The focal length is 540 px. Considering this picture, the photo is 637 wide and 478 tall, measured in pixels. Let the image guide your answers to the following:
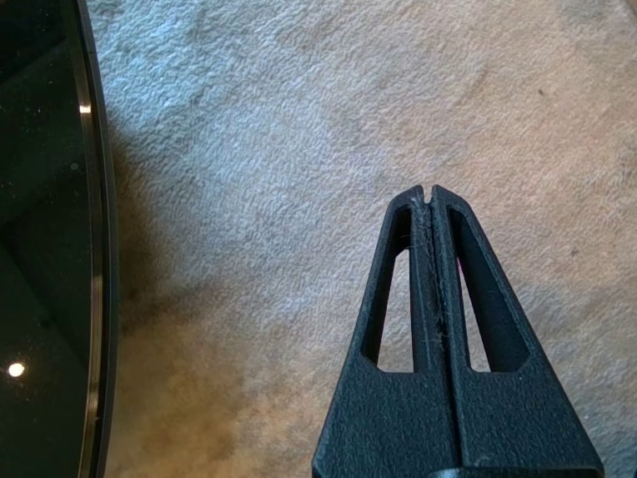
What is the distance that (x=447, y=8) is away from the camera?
0.62 meters

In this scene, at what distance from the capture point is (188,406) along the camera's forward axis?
2.140ft

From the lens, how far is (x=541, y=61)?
61.1cm

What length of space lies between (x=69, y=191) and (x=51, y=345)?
58mm

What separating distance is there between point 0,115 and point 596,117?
1.959 ft

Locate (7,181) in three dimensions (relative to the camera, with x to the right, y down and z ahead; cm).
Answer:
(-11.4, -2.1, 21.5)

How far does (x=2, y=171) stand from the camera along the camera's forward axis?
0.705ft

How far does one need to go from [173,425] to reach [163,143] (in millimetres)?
327

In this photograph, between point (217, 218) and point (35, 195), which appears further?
point (217, 218)

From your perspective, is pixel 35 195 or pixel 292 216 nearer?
pixel 35 195

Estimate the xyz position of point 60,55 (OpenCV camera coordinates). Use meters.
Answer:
(-0.094, -0.067, 0.210)

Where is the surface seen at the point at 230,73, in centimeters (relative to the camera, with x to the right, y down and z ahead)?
(-10.1, -19.2, 64.8)

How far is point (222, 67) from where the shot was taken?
2.130 feet

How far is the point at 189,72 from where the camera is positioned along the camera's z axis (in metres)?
0.65

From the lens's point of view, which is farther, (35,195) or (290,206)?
(290,206)

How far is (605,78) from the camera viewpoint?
0.60 meters

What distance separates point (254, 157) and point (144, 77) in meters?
0.16

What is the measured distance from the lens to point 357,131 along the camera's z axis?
2.074 ft

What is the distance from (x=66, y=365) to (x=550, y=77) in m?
0.59

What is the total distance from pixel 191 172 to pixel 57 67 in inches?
17.54

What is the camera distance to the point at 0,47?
0.21m
